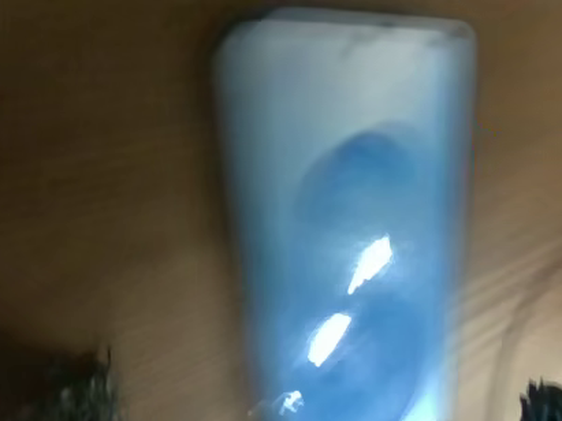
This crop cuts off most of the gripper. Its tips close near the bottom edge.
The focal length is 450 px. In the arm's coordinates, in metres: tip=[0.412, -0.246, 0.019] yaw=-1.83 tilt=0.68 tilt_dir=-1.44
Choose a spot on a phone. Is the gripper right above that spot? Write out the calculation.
Phone: pixel (346, 82)
Going straight down, the gripper lands at: (249, 347)
Error right in the image: about 0.027 m
Error up in the image: about 0.070 m
Image right, in the arm's axes = (cos(yaw), sin(yaw)) = (cos(-1.83), sin(-1.83)) = (-0.256, -0.967)
Image up, in the arm's axes = (-sin(yaw), cos(yaw)) = (0.967, -0.256)
Move = error right * image right + error up * image up = 0.027 * (-0.256, -0.967) + 0.070 * (0.967, -0.256) = (0.061, -0.044) m
New position = tip + move = (0.412, -0.246) + (0.061, -0.044) = (0.473, -0.290) m
Distance to move = sqrt(0.061^2 + (-0.044)^2) = 0.075 m
Lined up (within 0.02 m)? 0.075 >= 0.02, so no
